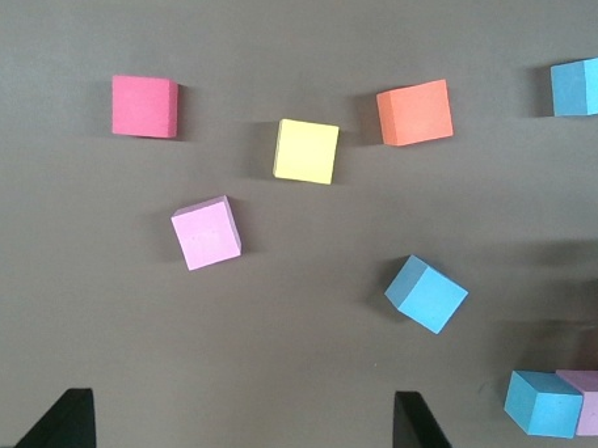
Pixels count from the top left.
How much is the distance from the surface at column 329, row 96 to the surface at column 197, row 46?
16.2 centimetres
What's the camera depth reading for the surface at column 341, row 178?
61.7 centimetres
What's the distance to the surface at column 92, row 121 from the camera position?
57.4 centimetres
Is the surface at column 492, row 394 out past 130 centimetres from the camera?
No
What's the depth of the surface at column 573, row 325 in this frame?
68.7 centimetres
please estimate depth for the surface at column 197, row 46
57.2 centimetres
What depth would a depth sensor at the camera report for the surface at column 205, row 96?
58.2 centimetres
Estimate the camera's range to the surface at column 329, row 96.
59.7 centimetres
